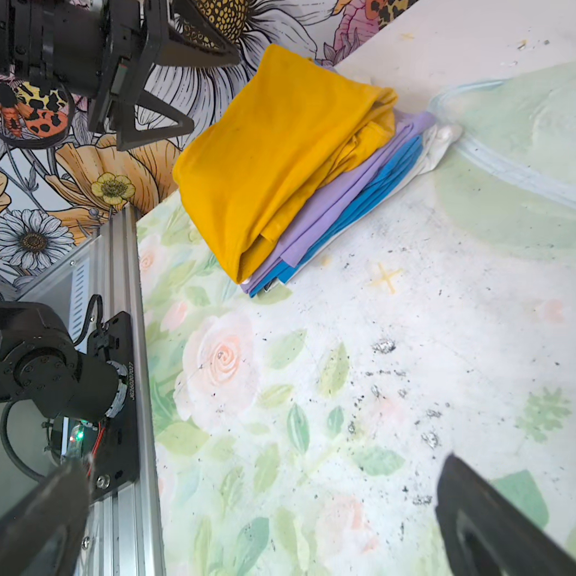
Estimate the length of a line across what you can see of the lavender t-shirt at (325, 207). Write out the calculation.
True size ≈ 21.8 cm
Edge pixels: (245, 291), (415, 115)
Size in pixels = √((415 - 245)² + (291 - 115)²) = 245 px
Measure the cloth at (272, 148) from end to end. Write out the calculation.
True size ≈ 20.4 cm
Edge pixels: (195, 224), (345, 78)
Size in pixels = √((345 - 195)² + (224 - 78)²) = 209 px
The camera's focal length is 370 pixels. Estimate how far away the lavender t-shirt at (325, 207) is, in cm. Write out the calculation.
Depth = focal length × true size / size in pixels = 370 × 21.8 / 245 = 32.9 cm
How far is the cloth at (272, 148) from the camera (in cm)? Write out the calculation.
Depth = focal length × true size / size in pixels = 370 × 20.4 / 209 = 36.1 cm
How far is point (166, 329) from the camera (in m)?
0.438
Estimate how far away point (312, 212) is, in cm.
35.0
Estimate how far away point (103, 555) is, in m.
0.342
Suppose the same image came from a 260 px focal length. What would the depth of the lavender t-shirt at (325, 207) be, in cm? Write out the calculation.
Depth = focal length × true size / size in pixels = 260 × 21.8 / 245 = 23.1 cm
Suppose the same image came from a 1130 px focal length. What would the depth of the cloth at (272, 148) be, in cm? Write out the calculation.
Depth = focal length × true size / size in pixels = 1130 × 20.4 / 209 = 110.3 cm
